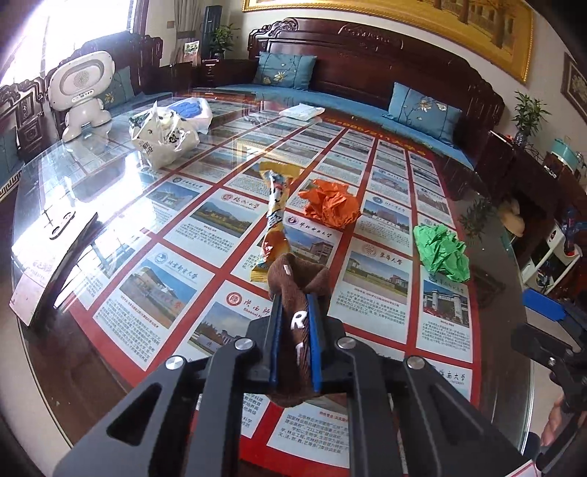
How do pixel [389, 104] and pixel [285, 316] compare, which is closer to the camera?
pixel [285, 316]

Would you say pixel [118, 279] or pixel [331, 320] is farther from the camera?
pixel [118, 279]

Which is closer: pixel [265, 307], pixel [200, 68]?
pixel [265, 307]

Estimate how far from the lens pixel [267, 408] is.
11.2 cm

